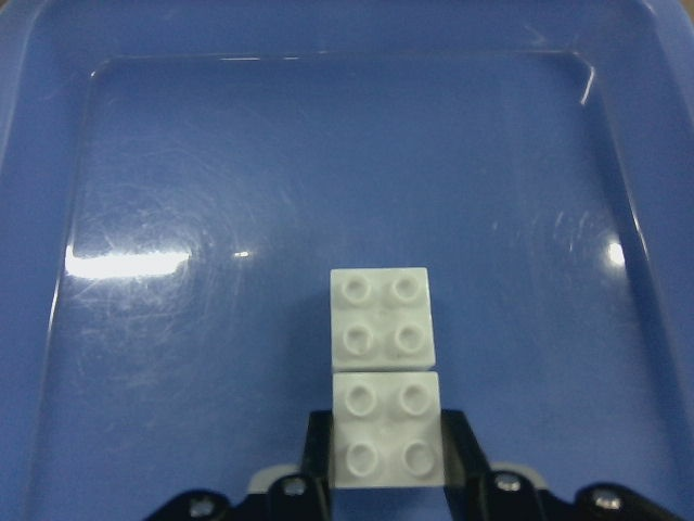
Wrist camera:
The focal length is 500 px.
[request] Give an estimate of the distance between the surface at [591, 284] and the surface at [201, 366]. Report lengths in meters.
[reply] Just about 0.143 m.
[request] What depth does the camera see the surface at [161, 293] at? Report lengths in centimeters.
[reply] The depth is 18.0 cm.
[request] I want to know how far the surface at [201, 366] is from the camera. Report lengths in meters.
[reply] It's about 0.172 m away.
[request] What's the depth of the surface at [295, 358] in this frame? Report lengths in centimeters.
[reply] 17.4 cm, roughly.
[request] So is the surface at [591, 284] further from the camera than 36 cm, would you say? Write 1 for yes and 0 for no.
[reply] 0
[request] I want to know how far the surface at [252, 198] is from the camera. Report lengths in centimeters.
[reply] Roughly 19.5 cm.
